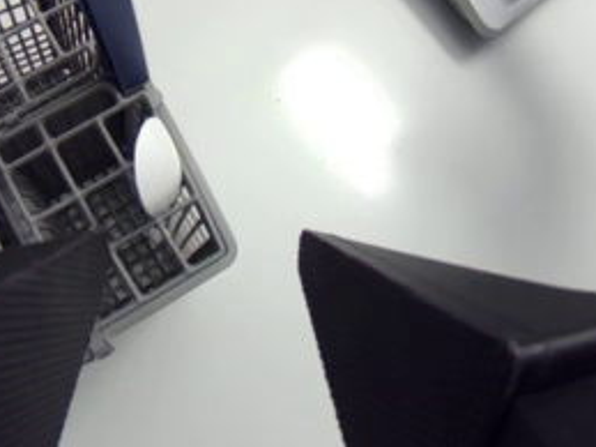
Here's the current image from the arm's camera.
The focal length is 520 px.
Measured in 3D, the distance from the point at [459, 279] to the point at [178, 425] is two hundred twenty-eight millimetres.
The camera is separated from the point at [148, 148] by one hundred thirty millimetres.
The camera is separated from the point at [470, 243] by three hundred twenty-five millimetres.
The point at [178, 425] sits two hundred sixty-one millimetres from the camera.
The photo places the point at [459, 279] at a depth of seventy-three millimetres.
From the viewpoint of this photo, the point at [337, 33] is three hundred twenty-two millimetres away.
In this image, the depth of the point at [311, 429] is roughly two hundred eighty millimetres.
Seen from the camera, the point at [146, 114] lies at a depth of one hundred sixty-one millimetres.
